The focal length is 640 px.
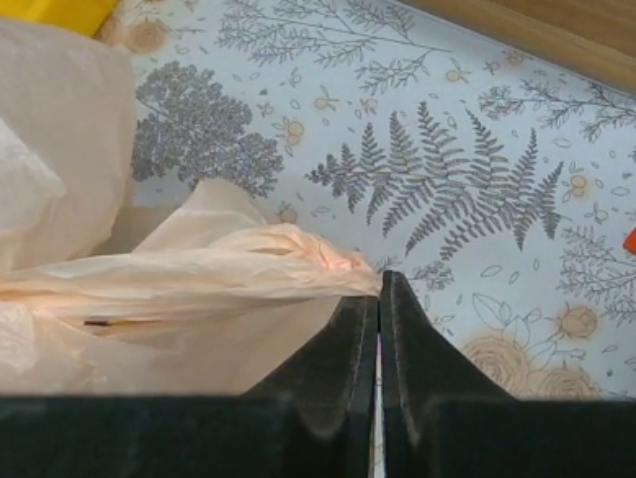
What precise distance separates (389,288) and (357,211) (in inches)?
10.37

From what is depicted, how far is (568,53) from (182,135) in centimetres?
25.7

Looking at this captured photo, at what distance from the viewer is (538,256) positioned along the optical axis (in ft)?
1.185

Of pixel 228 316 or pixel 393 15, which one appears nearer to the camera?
pixel 228 316

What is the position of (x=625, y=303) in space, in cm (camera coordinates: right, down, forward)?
(17.0, 3.6, 34.2)

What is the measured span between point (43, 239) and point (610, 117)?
12.85 inches

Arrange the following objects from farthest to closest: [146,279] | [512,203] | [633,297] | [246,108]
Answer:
[246,108] > [512,203] > [633,297] > [146,279]

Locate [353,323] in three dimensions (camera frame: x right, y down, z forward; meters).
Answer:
(0.006, 0.014, 0.111)

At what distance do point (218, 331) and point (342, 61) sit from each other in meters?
0.309

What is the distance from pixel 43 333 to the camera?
6.18 inches

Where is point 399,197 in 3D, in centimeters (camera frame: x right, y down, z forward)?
(5.1, -2.6, 39.1)

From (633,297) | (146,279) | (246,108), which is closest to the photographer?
(146,279)

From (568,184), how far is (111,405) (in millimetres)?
371

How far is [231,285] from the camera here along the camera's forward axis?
0.146m

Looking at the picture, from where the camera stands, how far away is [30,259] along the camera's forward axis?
0.176 meters

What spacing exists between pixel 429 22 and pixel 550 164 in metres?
0.130

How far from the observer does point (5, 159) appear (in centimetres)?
18.4

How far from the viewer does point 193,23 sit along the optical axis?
46.6 cm

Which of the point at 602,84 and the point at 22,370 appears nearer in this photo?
the point at 22,370

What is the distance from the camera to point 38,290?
15.9cm

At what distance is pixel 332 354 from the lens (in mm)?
97

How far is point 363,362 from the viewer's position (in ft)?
0.309

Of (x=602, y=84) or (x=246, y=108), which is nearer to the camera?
(x=602, y=84)
